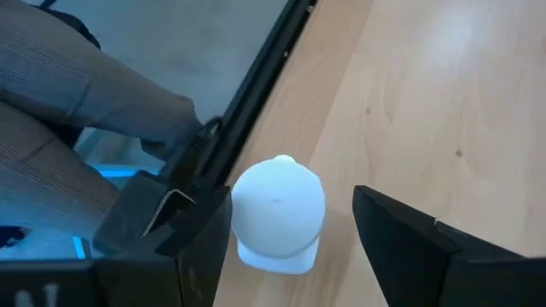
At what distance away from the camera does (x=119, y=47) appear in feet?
3.759

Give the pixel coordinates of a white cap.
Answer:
(277, 209)

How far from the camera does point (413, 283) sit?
71 mm

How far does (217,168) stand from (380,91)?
0.142 metres

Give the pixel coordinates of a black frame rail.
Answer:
[257,95]

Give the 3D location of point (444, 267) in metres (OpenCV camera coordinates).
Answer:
(0.038, 0.025, 0.060)

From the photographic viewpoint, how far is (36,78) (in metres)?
0.427

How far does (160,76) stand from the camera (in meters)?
1.065

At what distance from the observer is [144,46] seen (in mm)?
1132

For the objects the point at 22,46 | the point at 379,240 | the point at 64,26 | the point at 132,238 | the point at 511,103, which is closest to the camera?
the point at 379,240

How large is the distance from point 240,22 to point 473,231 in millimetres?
1137

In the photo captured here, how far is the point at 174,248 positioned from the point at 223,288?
138 millimetres

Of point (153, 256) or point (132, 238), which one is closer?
point (153, 256)

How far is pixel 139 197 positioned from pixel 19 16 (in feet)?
1.528

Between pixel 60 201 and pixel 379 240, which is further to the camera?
pixel 60 201

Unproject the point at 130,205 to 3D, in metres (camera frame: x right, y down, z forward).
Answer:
(-0.074, 0.028, 0.146)

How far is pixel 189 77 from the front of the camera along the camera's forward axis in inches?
41.25

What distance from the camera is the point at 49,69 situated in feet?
1.422

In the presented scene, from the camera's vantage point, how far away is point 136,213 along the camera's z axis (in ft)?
0.473
